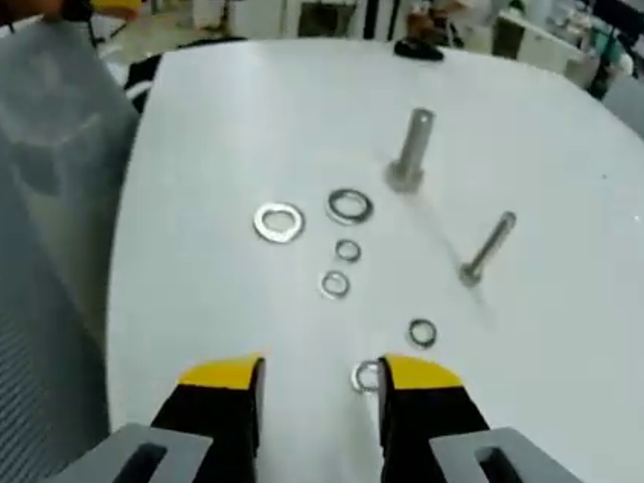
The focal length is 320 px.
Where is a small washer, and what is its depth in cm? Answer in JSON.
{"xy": [346, 194], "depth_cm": 24.5}
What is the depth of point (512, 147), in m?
0.33
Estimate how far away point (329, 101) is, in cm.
36.1
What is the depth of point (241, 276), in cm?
18.9
